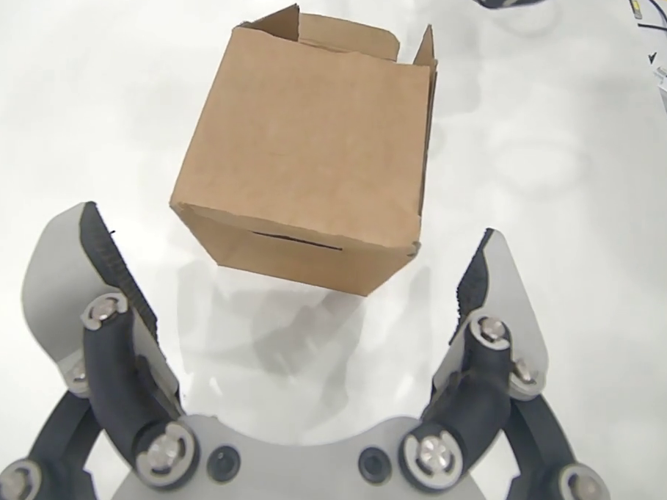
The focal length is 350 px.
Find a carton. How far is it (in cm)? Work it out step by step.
Position in the image: (310, 154)
Edges: (195, 128), (426, 167)
Apparent size = sqrt((426 - 195)^2 + (167 - 128)^2) = 234 px
Actual size: about 8.1 cm
Distance = focal length * actual size / apparent size = 350 * 8.1 / 234 = 12.1 cm
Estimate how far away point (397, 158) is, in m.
0.12
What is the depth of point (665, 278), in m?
0.19
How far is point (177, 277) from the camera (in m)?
0.18
